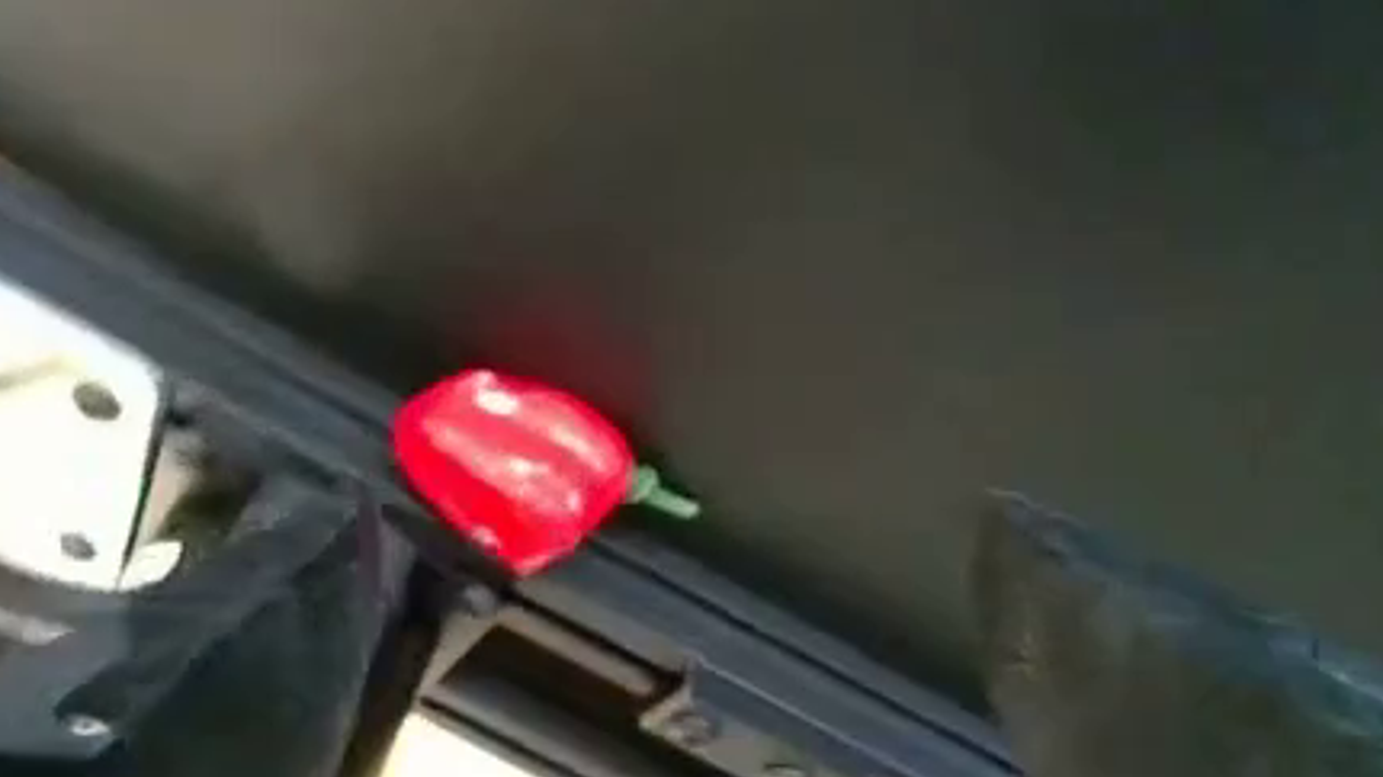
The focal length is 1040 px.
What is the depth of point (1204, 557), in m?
0.171
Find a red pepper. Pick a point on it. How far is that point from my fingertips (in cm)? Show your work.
Where the fingertips would meet: pixel (654, 531), depth ≈ 11.0 cm
Red pepper: pixel (518, 460), depth ≈ 17.9 cm
Forward = object depth - fingertip depth = 17.9 - 11.0 = 6.9 cm
Right of the fingertips ≈ -1.7 cm
Down from the fingertips ≈ 0.0 cm
Total distance = sqrt(forward^2 + right^2 + down^2) = sqrt(6.9^2 + (-1.7)^2 + 0.0^2) = 7.1 cm
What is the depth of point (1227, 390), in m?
0.148
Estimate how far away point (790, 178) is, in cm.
14.4
